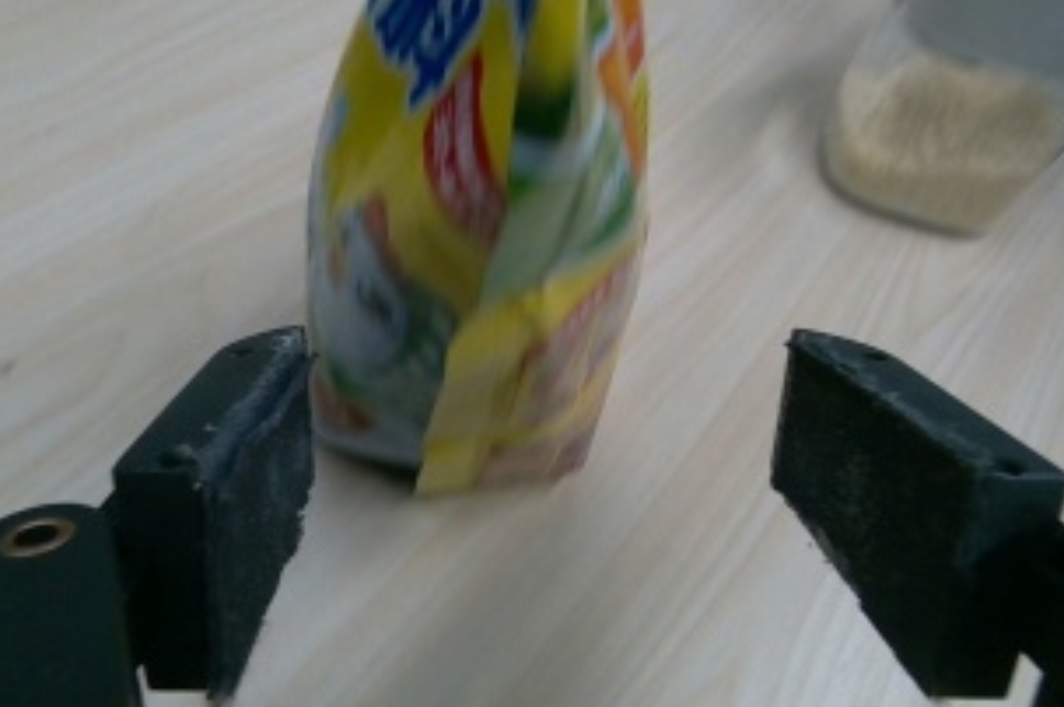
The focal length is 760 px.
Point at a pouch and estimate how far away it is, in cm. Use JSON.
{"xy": [491, 229], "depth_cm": 12.6}
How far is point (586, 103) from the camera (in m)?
0.113
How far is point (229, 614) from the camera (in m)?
0.073
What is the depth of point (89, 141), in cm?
26.8
